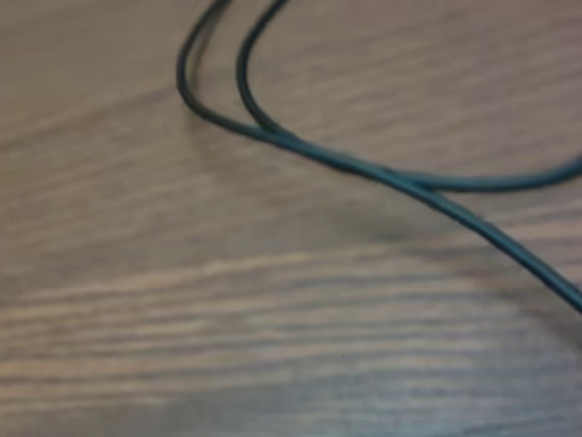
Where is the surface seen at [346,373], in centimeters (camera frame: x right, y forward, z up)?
(1.6, 21.6, -4.9)

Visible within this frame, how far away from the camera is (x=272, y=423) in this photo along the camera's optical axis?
0.21 metres

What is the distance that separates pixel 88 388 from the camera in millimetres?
223

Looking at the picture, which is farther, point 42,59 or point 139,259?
point 42,59

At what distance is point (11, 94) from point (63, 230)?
11.7 cm

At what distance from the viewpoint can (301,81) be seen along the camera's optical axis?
31.3 cm

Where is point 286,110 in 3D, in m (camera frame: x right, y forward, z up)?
(-0.003, 0.302, 0.046)

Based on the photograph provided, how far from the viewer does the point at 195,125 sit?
0.30 m

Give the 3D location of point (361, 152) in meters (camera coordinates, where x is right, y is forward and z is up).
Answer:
(0.026, 0.278, 0.026)

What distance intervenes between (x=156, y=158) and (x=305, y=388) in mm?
130

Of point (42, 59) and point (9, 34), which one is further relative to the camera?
point (9, 34)

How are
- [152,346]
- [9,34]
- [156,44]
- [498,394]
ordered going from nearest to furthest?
[498,394] < [152,346] < [156,44] < [9,34]

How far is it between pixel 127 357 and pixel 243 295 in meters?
0.05

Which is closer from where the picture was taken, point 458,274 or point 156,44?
point 458,274

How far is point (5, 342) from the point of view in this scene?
24.0 cm

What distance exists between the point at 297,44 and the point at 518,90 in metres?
0.10

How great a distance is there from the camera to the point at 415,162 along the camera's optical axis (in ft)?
0.89

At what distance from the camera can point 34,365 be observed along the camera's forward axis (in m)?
0.23

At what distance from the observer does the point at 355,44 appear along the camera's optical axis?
0.33 meters

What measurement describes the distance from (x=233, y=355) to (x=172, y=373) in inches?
0.84

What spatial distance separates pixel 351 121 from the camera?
290mm

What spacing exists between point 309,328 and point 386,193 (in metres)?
0.06

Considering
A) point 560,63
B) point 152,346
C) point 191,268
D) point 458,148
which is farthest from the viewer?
point 560,63
